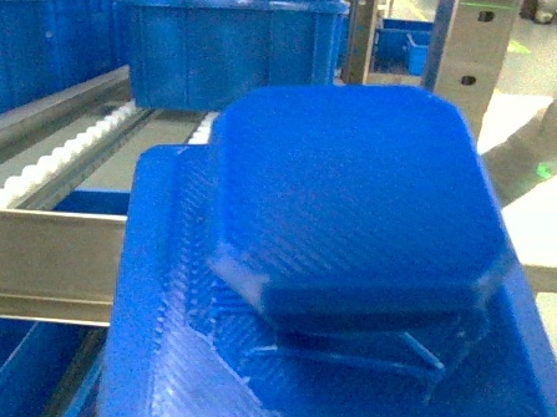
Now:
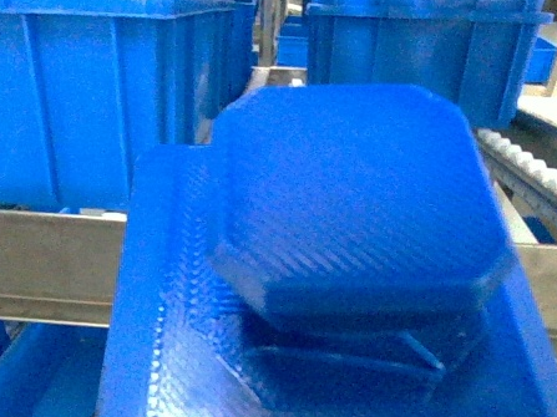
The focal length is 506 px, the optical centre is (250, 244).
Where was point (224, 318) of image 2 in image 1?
moved
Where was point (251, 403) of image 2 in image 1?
moved
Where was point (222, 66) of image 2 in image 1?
[31, 56]
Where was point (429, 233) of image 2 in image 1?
on the gripper
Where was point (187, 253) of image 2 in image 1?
moved
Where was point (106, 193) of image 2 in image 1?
out of view
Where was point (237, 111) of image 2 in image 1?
on the gripper
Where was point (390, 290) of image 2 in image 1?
on the gripper
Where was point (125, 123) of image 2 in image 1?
out of view
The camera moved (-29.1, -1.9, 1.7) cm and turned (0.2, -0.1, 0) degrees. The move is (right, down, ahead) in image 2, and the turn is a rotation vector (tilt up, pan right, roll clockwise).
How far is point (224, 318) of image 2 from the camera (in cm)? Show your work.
Match in image 1: it moved, so can't triangulate
Estimated depth ≈ 6.5 cm
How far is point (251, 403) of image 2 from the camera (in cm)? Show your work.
Match in image 1: it moved, so can't triangulate
Estimated depth ≈ 5.9 cm
